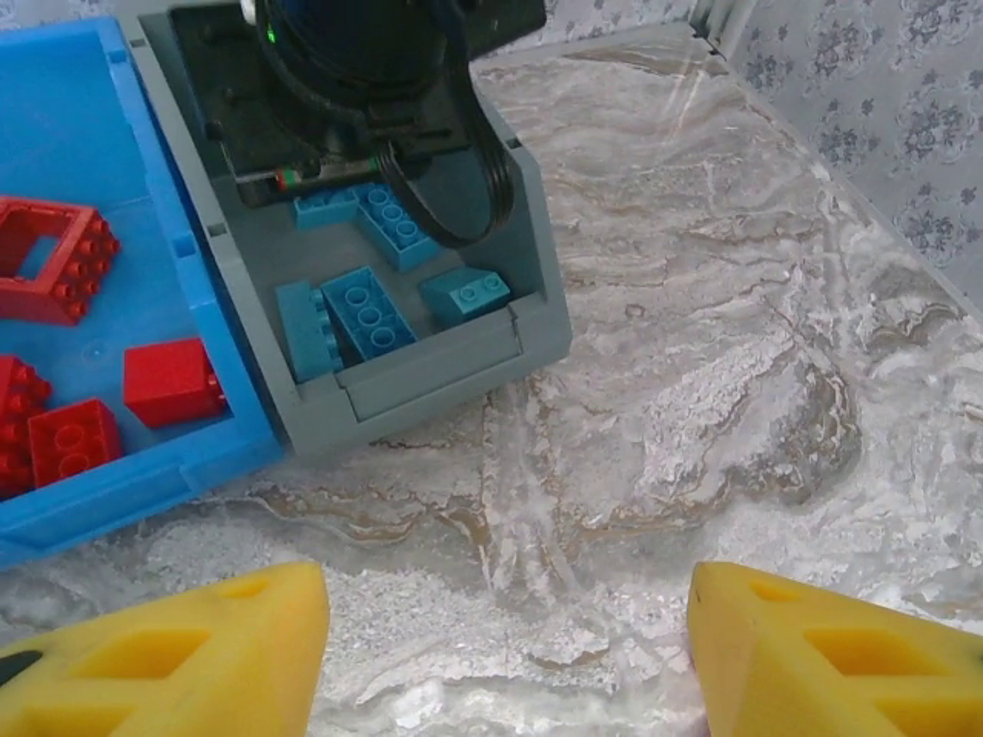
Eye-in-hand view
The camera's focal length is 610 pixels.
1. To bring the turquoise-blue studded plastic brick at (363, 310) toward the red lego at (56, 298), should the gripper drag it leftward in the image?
yes
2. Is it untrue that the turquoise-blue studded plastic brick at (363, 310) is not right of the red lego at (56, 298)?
yes
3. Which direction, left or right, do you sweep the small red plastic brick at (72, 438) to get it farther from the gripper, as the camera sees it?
left
